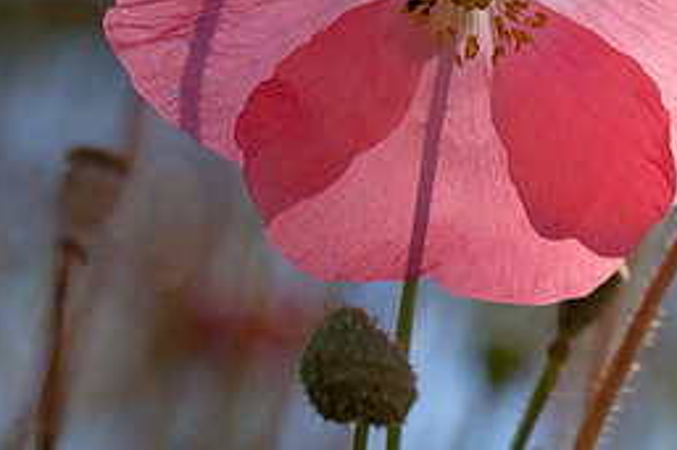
For the green seed pod seen at (356, 372), the width is 10 mm.
The green seed pod seen at (356, 372) has a depth from the camera of 178 mm.
